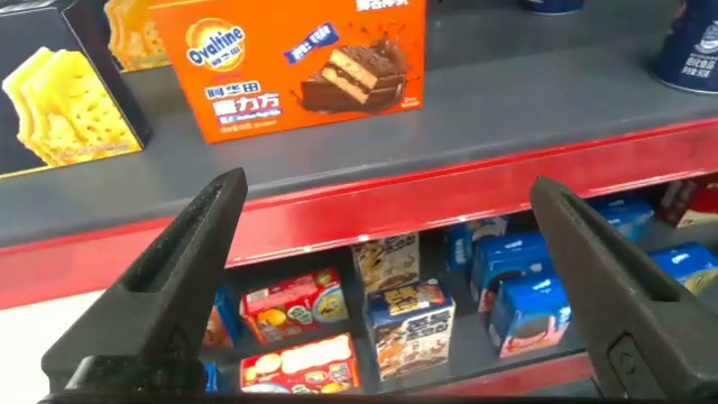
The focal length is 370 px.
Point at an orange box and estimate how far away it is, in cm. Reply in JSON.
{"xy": [287, 65], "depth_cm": 25.6}
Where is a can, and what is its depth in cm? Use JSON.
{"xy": [684, 66], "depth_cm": 28.6}
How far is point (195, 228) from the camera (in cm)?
9.5
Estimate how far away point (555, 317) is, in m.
0.482
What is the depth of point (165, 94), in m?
0.357
